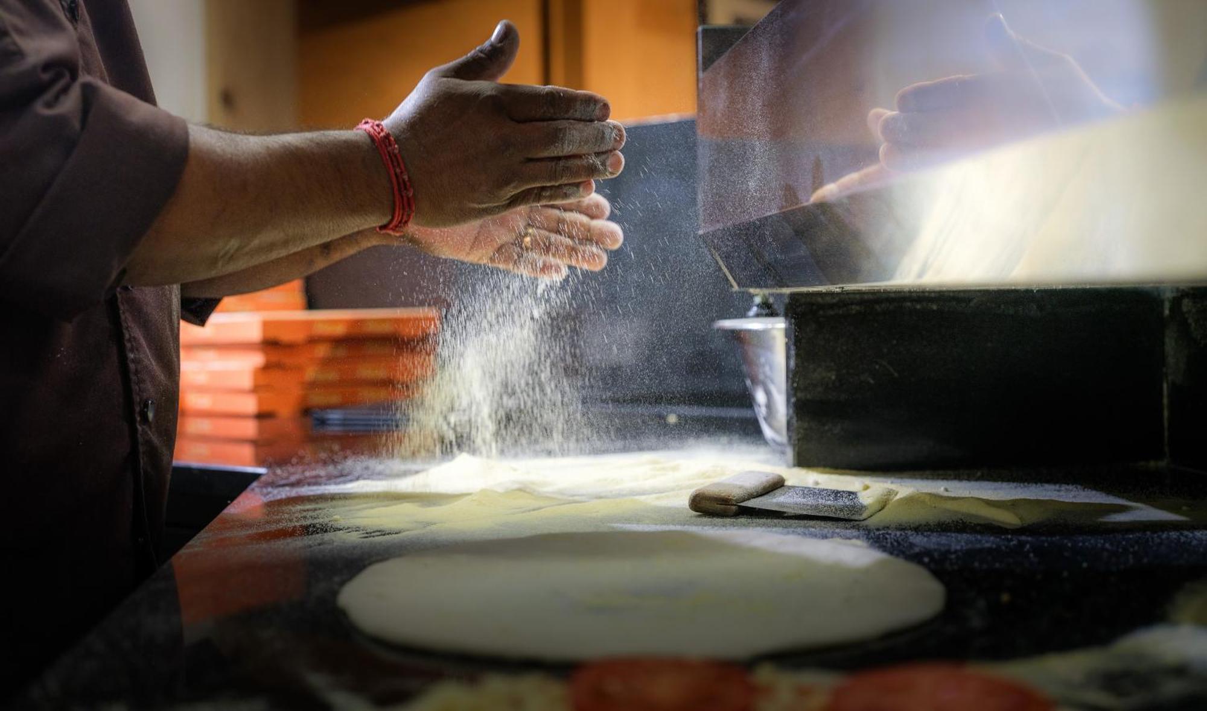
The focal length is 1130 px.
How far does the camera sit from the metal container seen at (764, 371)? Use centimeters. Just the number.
102.7
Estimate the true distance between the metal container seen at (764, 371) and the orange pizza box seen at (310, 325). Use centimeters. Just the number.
57.8
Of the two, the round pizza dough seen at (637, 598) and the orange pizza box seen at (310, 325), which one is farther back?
orange pizza box
